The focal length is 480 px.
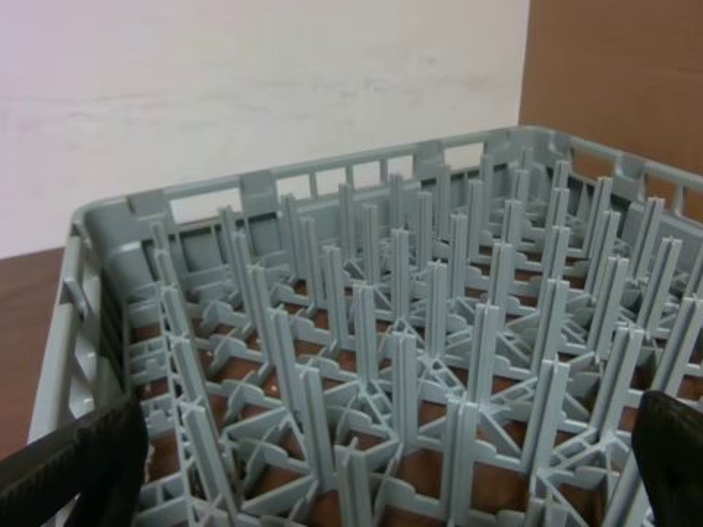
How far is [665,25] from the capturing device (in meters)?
0.442

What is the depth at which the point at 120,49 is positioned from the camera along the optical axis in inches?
19.56

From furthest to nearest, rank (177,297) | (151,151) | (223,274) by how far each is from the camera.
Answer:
(151,151)
(223,274)
(177,297)

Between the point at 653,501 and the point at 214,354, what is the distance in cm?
31.7

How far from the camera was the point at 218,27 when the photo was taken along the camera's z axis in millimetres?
518

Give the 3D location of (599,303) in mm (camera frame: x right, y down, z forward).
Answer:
(175, 28, 320)

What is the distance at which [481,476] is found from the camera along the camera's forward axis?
0.260 meters

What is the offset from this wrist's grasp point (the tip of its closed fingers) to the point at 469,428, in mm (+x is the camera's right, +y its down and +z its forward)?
(44, 38, 111)

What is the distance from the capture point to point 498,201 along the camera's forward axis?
20.90 inches

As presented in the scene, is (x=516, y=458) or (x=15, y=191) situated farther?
(x=15, y=191)

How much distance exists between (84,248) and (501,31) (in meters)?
0.573

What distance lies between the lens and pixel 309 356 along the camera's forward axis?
0.364 metres

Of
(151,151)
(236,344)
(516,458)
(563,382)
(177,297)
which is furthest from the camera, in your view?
(151,151)

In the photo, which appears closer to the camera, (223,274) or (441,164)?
(223,274)

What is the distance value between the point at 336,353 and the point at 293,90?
1.148ft

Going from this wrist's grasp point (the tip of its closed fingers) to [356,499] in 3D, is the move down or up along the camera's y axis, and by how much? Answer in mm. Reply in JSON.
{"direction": "down", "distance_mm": 78}

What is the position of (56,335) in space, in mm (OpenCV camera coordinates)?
(-147, 36, 251)

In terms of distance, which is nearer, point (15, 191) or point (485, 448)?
point (485, 448)

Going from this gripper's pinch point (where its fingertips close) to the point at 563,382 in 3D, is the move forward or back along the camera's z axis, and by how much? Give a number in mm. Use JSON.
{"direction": "forward", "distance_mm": 130}

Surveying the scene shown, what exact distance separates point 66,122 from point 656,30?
61.0cm

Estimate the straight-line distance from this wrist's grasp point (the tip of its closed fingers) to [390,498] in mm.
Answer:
180

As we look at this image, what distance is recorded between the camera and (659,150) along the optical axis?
47.0cm

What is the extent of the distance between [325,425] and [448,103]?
525mm

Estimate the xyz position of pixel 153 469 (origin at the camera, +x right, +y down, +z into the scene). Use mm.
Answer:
(-37, 39, 93)

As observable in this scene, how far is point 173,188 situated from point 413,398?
284 millimetres

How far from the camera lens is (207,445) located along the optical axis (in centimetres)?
22.0

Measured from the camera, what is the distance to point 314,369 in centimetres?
23.9
